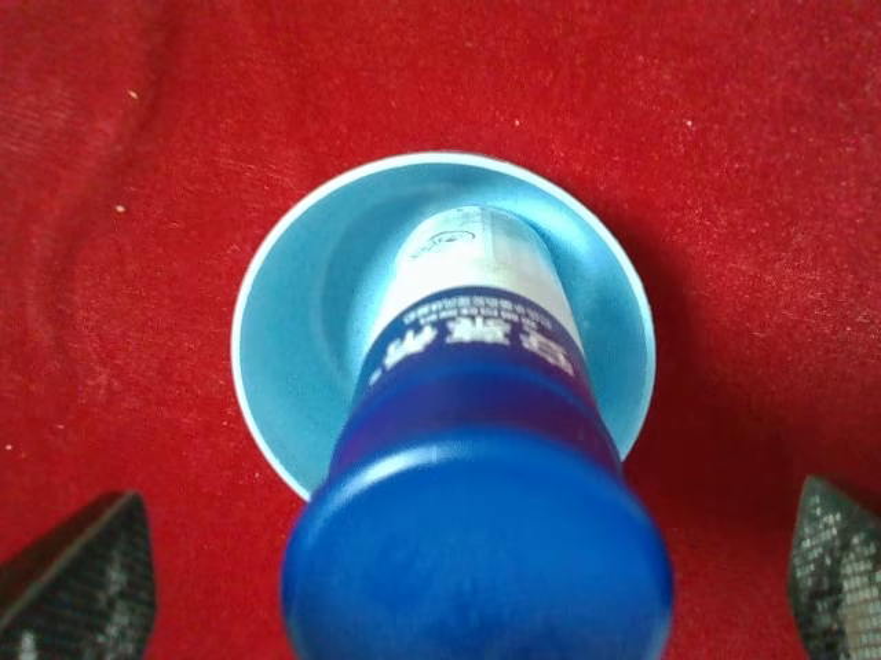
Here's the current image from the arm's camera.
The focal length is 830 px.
Operator: Homework: given the wrist camera view, must the robot's hand move up or down to point directly at the blue cap at pixel (472, 542)? Tell me briefly.
Robot: Move up in the image.
